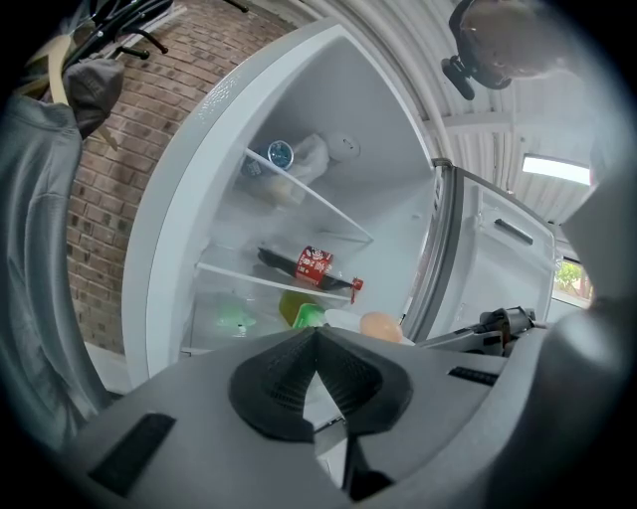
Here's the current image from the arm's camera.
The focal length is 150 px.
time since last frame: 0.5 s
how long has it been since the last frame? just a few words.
0.5 s
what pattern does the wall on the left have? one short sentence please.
it has a brick pattern with pale mortar lines.
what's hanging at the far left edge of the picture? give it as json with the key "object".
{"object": "grey garment"}
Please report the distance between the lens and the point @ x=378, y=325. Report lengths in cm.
16.5 centimeters
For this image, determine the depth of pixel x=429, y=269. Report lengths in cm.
30.9 centimeters
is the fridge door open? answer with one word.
yes
